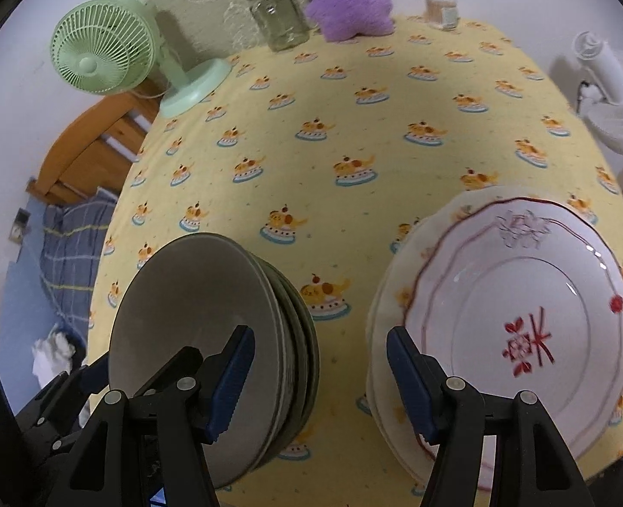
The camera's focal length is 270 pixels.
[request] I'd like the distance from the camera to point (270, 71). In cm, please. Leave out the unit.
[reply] 34.9
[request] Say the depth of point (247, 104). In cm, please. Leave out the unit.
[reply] 32.7
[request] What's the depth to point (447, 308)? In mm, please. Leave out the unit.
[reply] 132
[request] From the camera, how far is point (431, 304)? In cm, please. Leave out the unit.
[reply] 12.8
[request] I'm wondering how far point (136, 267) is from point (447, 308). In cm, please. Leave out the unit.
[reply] 33.3
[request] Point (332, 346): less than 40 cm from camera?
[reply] Yes
